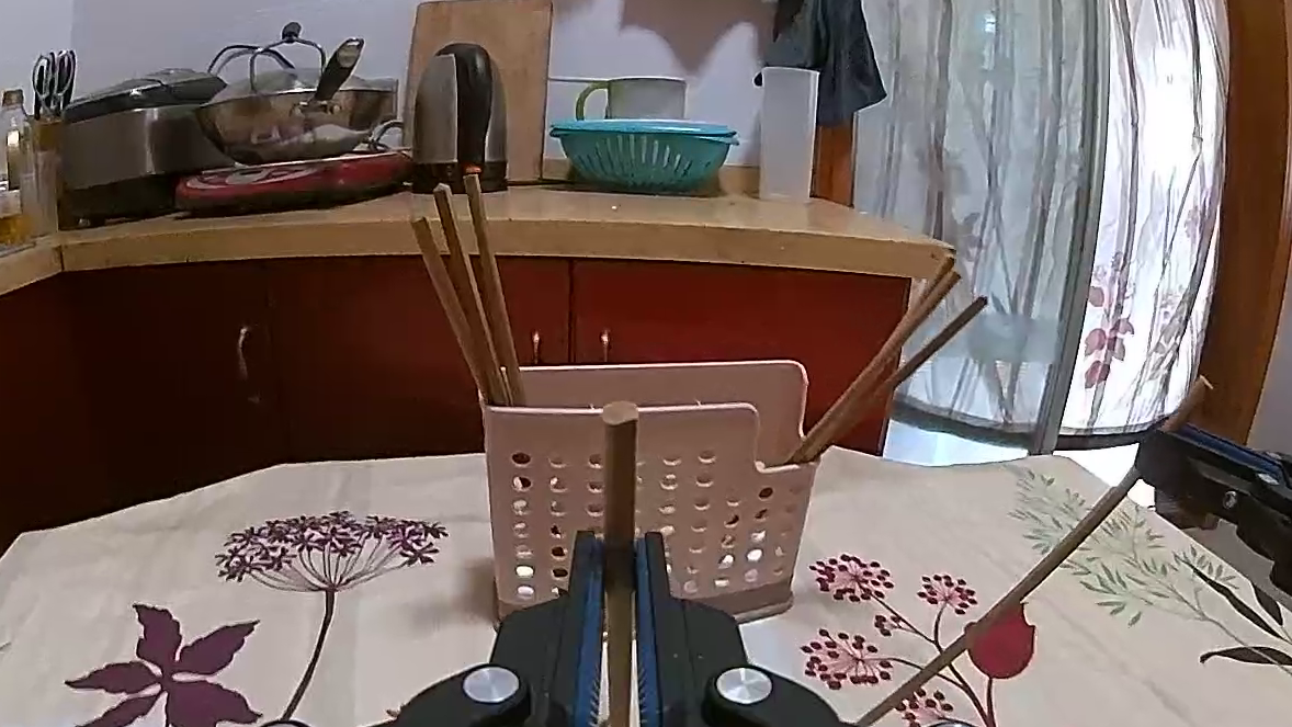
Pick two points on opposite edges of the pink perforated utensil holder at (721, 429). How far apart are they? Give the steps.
Actual size ≈ 17.7 cm
Opposite edges: (490, 496), (810, 490)
Size in the image = √((810 - 490)² + (496 - 490)²) = 320 px
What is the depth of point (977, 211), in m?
1.388
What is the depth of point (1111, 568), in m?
0.420
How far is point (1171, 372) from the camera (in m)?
1.497
